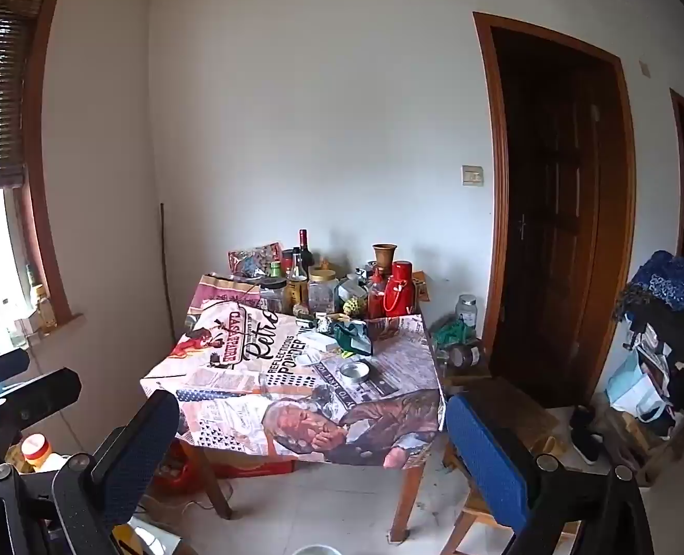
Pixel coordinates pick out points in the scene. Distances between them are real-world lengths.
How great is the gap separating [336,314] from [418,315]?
0.858 feet

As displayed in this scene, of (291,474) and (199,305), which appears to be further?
(291,474)

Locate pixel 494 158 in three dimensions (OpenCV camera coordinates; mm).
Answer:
(630, -495, 1135)

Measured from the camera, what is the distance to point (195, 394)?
0.677 metres

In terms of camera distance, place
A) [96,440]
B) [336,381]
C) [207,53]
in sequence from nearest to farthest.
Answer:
[336,381] → [96,440] → [207,53]

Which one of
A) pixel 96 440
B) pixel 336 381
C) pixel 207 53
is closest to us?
pixel 336 381

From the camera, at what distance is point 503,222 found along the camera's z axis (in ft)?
3.947

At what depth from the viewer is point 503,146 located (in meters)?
1.105

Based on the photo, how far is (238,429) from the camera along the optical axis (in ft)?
2.275

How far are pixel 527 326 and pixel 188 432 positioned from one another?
2.234m

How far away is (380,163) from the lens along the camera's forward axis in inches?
47.65

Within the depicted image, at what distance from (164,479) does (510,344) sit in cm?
235.7

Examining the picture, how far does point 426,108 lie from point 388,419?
1124 millimetres

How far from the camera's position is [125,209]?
1.109m

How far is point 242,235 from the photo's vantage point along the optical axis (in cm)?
134.4

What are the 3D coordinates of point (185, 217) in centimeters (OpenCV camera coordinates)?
(-72.1, -29.3, 133.9)

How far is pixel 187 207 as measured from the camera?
4.349 ft

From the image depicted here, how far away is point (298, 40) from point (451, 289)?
126.5 cm

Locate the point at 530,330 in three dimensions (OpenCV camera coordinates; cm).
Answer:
(138.8, 34.9, 201.6)

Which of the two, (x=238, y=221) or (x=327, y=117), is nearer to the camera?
(x=327, y=117)

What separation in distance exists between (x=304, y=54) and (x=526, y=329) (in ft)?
7.237

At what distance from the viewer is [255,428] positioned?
68.5cm

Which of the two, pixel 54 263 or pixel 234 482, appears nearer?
pixel 54 263
